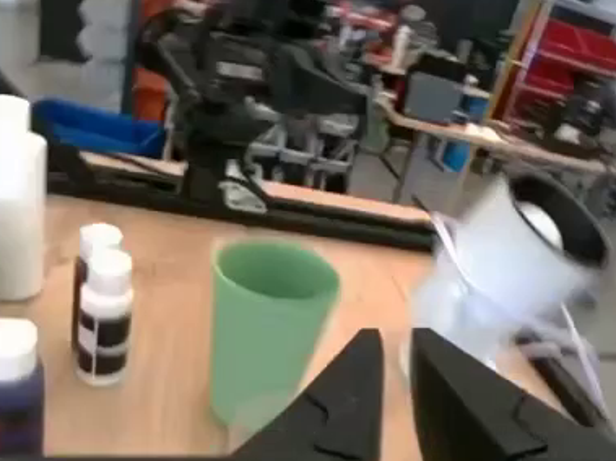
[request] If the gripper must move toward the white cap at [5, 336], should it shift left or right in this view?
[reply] left
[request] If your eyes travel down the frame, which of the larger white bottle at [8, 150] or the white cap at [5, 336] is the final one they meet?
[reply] the white cap
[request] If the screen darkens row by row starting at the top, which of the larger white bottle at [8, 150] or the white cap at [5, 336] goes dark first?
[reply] the larger white bottle
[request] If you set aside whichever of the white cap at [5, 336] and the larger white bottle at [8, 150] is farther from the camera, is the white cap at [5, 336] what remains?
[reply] yes
